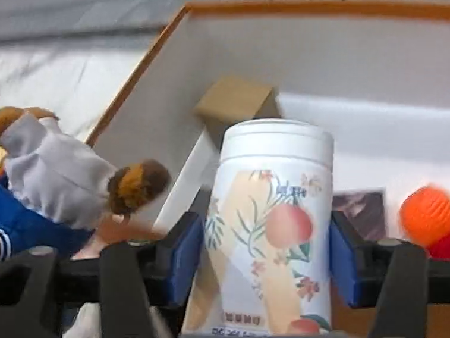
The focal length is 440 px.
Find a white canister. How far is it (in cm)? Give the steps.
Pixel: (270, 208)
Endpoints: (206, 226), (328, 228)
Span in the image = √((328 − 206)² + (228 − 226)²) = 122 px
Physical span ≈ 3.4 cm
Depth = focal length × physical span ÷ span in the image = 440 × 3.4 ÷ 122 = 12.3 cm
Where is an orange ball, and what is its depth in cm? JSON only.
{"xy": [428, 213], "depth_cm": 28.5}
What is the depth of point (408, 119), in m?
0.400
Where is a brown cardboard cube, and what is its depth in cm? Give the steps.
Pixel: (233, 100)
Endpoints: (203, 122), (270, 86)
Span in the image = √((270 − 203)² + (122 − 86)²) = 76 px
Physical span ≈ 6.7 cm
Depth = focal length × physical span ÷ span in the image = 440 × 6.7 ÷ 76 = 38.8 cm
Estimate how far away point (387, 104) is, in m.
0.417
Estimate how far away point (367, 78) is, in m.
0.401
